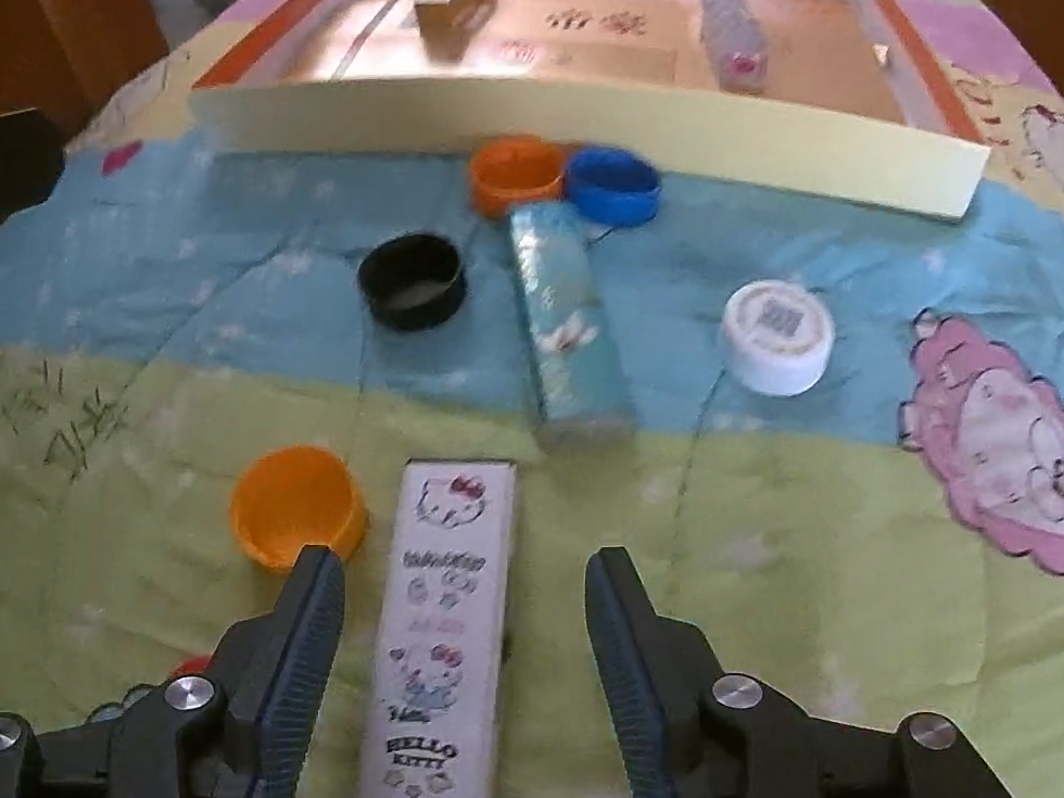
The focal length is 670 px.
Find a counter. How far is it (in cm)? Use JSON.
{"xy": [808, 599], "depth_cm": 12.6}
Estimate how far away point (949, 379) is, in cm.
15.2
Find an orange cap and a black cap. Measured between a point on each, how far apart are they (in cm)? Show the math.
Orange cap: pixel (514, 174), depth ≈ 20.9 cm
Black cap: pixel (412, 280), depth ≈ 19.1 cm
Gap across the image ≈ 4.9 cm
Depth gap = 20.9 - 19.1 = 1.8 cm
Distance = sqrt(gap across the image^2 + depth gap^2) = sqrt(4.9^2 + 1.8^2) = 5.2 cm
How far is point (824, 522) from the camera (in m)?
0.135
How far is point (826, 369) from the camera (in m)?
0.159
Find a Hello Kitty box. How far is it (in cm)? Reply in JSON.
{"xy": [442, 637], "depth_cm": 12.3}
